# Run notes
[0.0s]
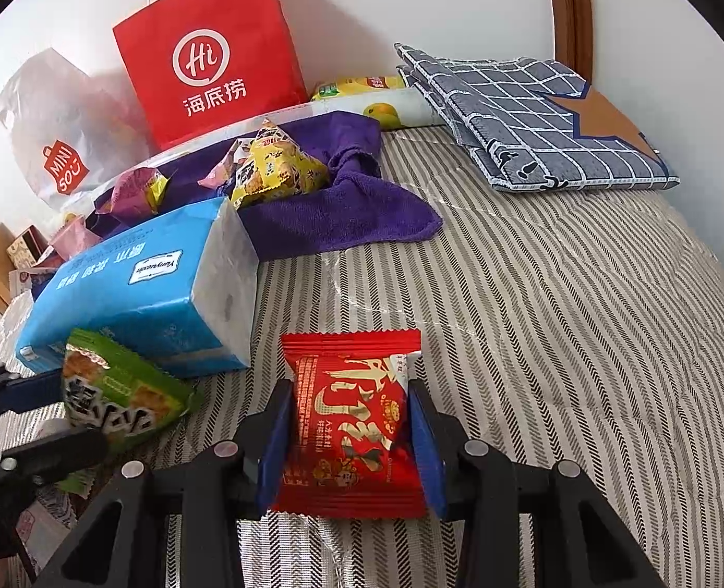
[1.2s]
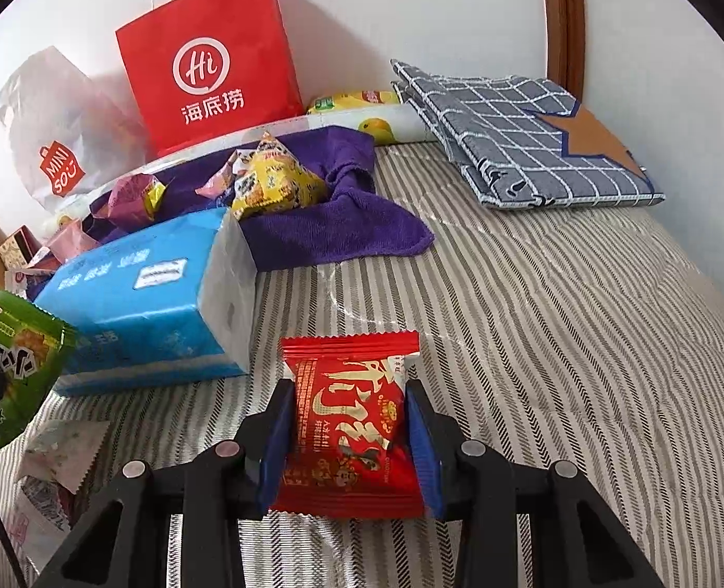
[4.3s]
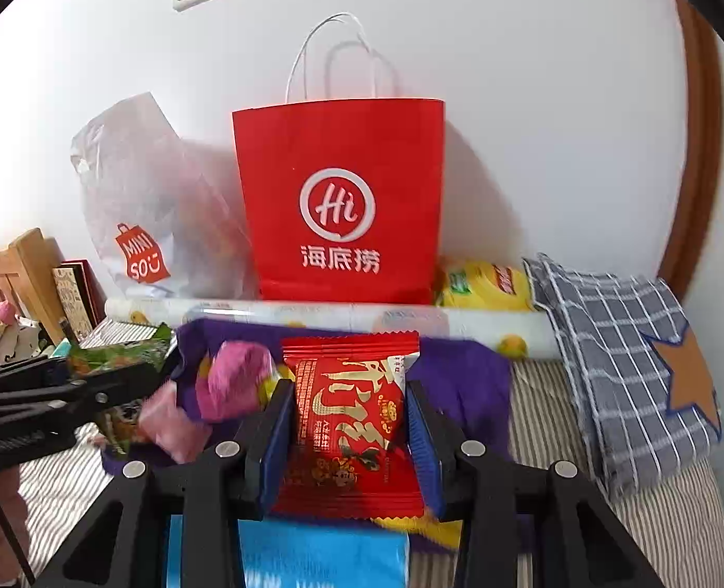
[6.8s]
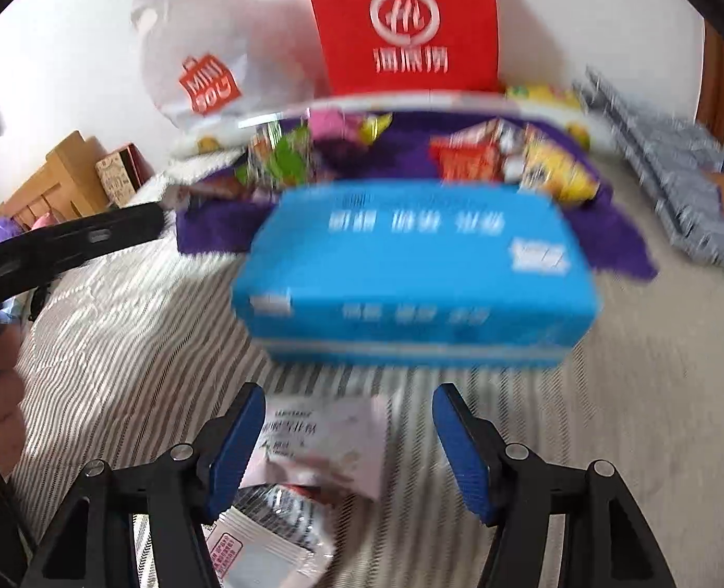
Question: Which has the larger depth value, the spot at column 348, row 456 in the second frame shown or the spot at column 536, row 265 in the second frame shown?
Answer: the spot at column 536, row 265 in the second frame shown

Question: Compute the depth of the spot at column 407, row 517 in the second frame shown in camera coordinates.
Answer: ~9.1cm

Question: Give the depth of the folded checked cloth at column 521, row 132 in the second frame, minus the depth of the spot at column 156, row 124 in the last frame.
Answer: -25.9cm

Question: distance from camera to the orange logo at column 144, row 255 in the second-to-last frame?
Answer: ~37.0cm

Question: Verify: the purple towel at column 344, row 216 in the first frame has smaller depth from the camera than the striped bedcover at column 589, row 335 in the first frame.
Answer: no

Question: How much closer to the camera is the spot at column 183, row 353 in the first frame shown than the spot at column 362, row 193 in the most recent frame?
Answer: 3.1cm

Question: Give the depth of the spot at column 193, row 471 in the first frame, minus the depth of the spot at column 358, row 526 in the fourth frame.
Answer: -4.6cm

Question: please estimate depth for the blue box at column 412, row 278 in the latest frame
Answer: ~11.9cm

